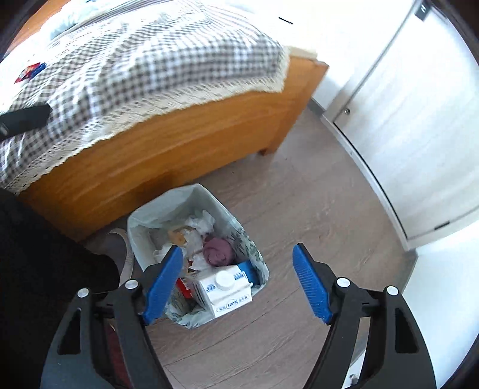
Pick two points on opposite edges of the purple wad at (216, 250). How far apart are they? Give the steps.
Actual size ≈ 8.4 cm
Endpoints: (201, 249), (235, 252)
Size in pixels = √((235 − 201)² + (252 − 249)²) = 34 px
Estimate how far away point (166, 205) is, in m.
0.375
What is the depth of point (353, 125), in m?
0.752
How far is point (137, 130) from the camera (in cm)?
24.8
